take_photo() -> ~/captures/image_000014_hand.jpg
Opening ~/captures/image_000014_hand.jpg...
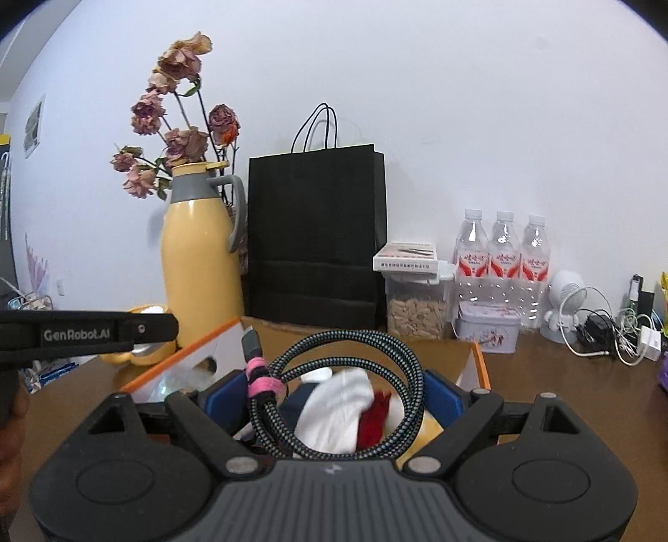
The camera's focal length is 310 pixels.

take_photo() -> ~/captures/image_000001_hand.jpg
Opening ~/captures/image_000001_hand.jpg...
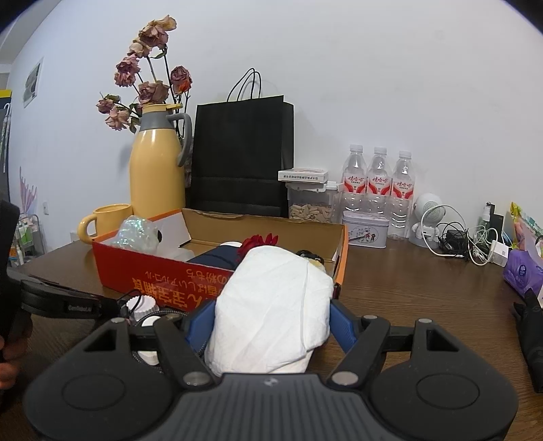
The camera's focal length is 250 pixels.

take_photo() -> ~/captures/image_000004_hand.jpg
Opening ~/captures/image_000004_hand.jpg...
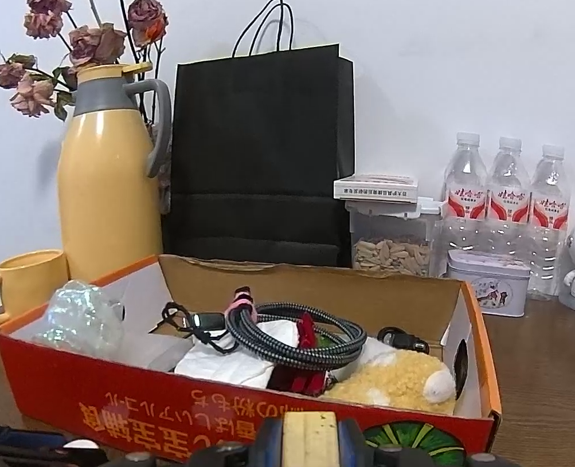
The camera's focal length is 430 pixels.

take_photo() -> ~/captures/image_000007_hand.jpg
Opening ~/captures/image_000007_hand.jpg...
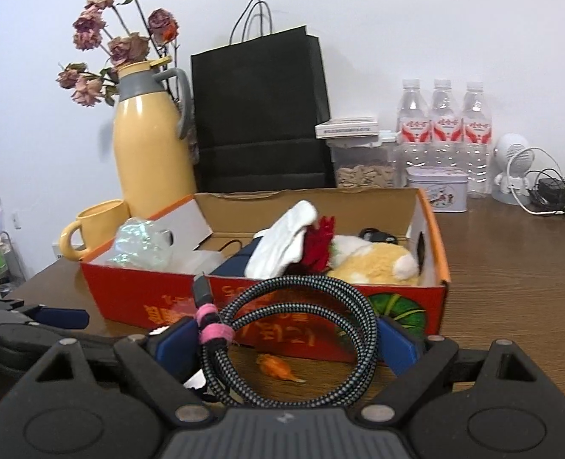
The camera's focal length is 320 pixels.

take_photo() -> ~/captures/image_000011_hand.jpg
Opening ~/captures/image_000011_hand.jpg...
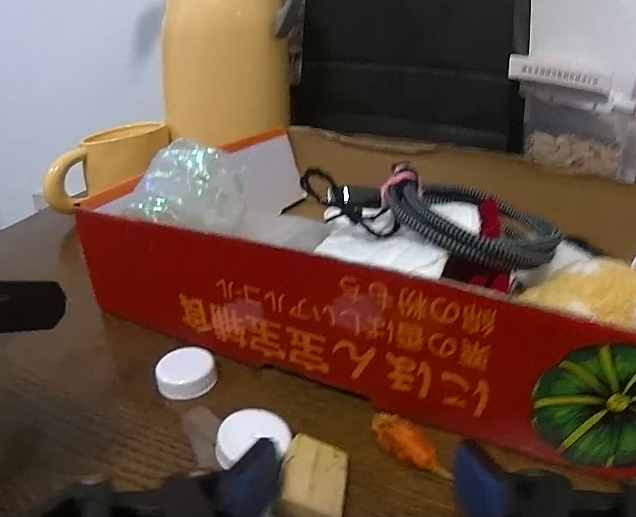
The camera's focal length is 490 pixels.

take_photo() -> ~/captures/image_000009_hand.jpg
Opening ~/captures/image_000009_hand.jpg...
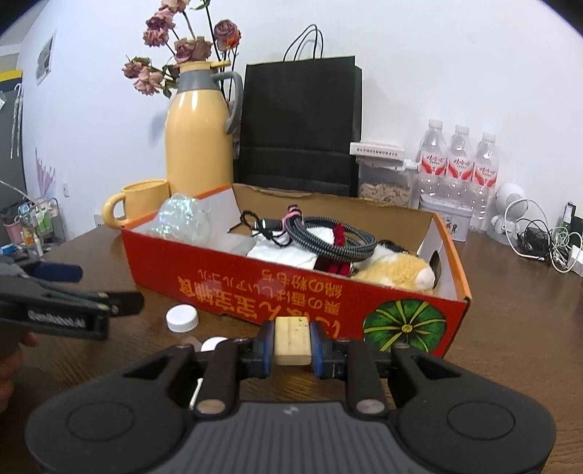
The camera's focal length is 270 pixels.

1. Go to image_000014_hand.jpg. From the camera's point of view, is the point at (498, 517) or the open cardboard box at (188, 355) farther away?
The open cardboard box at (188, 355)
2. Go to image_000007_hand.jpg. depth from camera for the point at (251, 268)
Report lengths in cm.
25 centimeters
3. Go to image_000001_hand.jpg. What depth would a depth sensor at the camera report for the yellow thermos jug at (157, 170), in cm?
50 centimeters
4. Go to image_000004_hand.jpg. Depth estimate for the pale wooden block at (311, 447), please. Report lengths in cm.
10 centimeters
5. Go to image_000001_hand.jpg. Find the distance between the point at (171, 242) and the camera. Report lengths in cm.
45 centimeters
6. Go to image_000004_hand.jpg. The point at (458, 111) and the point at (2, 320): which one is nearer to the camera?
The point at (2, 320)
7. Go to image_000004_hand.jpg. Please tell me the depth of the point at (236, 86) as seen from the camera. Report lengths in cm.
57 centimeters
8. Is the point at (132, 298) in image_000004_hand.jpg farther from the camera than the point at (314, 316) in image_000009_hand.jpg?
Yep
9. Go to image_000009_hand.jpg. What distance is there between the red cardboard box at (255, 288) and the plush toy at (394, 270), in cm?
11 centimeters
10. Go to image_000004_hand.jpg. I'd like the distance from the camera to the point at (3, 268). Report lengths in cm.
46 centimeters
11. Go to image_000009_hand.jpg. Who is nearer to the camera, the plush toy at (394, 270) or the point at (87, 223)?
The plush toy at (394, 270)
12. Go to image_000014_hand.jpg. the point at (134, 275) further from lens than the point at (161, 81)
Yep
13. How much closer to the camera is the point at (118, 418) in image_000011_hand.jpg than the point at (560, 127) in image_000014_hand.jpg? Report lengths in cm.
21 centimeters
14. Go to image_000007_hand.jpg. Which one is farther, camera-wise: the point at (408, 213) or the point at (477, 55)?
The point at (477, 55)
